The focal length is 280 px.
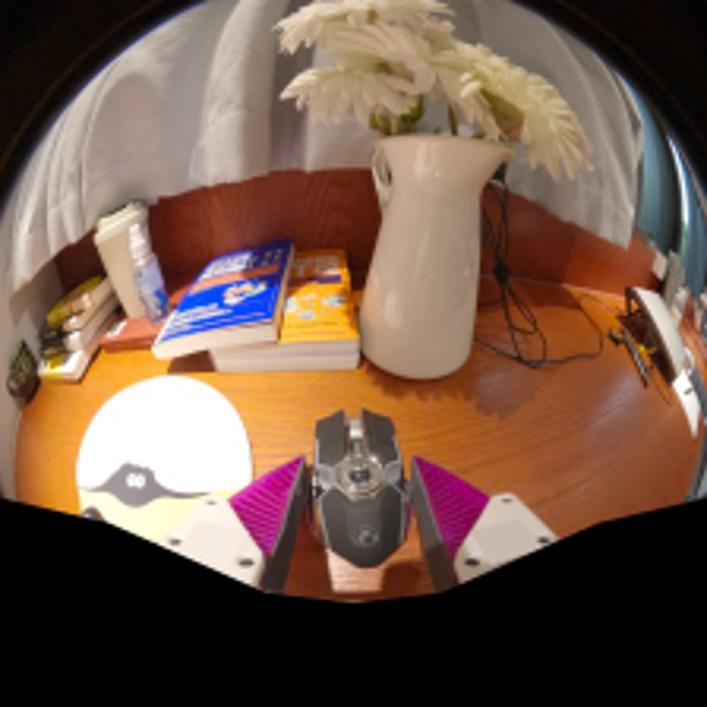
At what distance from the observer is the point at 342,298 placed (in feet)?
1.00

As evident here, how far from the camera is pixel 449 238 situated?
0.19 metres

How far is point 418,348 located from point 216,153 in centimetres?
26.5

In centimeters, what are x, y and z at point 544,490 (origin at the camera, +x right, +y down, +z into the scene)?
(16.4, 11.9, 17.1)

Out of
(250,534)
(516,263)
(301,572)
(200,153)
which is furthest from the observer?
(516,263)

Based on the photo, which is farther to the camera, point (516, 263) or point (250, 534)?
point (516, 263)

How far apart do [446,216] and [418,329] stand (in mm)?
100

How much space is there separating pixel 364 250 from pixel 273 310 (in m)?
0.23

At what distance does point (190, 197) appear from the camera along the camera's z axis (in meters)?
0.31

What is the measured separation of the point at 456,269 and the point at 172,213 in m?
0.42

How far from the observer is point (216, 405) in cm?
23.5

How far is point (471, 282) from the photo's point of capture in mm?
223

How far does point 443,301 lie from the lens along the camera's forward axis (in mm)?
223

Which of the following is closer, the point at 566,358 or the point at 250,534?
the point at 250,534

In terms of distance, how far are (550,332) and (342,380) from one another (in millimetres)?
320

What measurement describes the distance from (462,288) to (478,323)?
146mm

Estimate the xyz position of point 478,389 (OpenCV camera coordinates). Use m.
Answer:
(0.126, 0.038, 0.259)

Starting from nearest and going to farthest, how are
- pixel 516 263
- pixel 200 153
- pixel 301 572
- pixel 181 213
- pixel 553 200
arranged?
pixel 301 572 → pixel 553 200 → pixel 200 153 → pixel 181 213 → pixel 516 263

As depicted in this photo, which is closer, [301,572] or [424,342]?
[301,572]

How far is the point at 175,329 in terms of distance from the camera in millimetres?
247

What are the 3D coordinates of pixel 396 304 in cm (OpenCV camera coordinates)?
(3.6, -4.1, 23.3)

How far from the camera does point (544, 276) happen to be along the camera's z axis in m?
0.47

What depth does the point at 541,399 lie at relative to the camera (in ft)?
0.81
